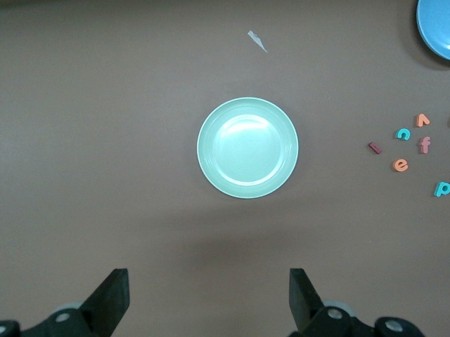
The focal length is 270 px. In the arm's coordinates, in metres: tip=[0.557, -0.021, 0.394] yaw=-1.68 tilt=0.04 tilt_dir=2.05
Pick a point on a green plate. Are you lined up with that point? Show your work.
Green plate: pixel (247, 147)
Going straight down, the gripper lands at: (228, 181)
Error right in the image ≈ 0.041 m
Error up in the image ≈ 0.067 m
Image right, in the arm's axes = (cos(yaw), sin(yaw)) = (cos(-1.68), sin(-1.68)) = (-0.109, -0.994)
Image up, in the arm's axes = (-sin(yaw), cos(yaw)) = (0.994, -0.109)
Move = error right × image right + error up × image up = 0.041 × (-0.109, -0.994) + 0.067 × (0.994, -0.109) = (0.062, -0.048) m
Goal = tip + move = (0.557, -0.021) + (0.062, -0.048) = (0.619, -0.069) m
Distance to move = √(0.062² + (-0.048)²) = 0.078 m
Lined up (within 0.02 m)? 0.078 ≥ 0.02, so no
